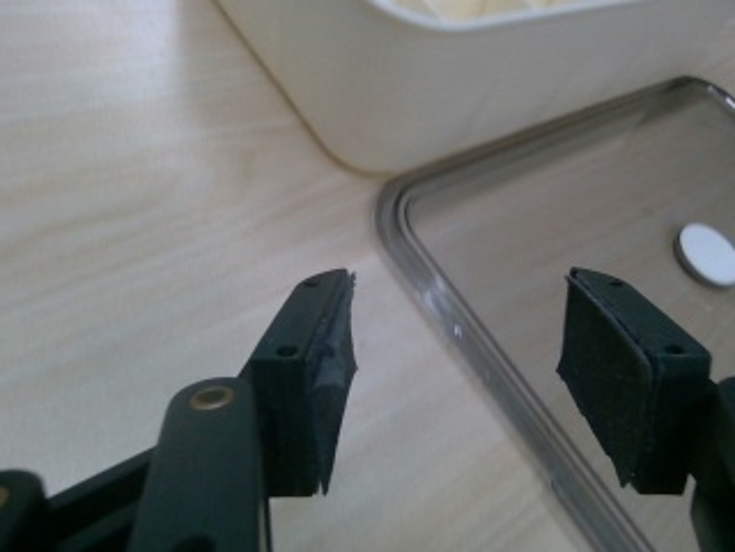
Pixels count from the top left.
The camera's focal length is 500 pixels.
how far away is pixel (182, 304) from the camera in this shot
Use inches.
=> 6.7
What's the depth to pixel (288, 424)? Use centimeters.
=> 7.5
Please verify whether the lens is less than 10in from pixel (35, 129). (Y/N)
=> Y.
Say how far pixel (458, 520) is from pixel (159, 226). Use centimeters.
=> 14.0
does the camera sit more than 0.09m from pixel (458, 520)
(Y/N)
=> Y.
